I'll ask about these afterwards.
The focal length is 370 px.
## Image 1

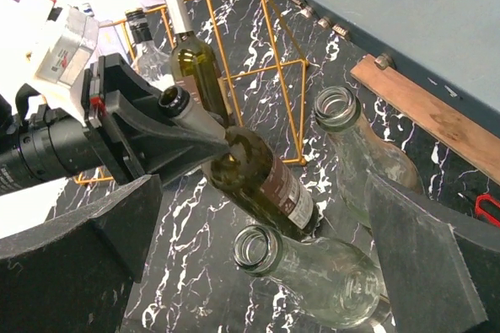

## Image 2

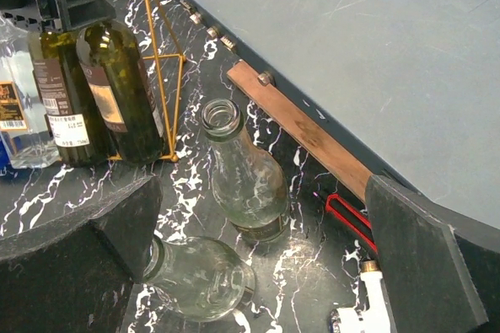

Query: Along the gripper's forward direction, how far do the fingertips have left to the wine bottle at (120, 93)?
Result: 267 mm
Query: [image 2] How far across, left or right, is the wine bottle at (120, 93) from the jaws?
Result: Left by 186 mm
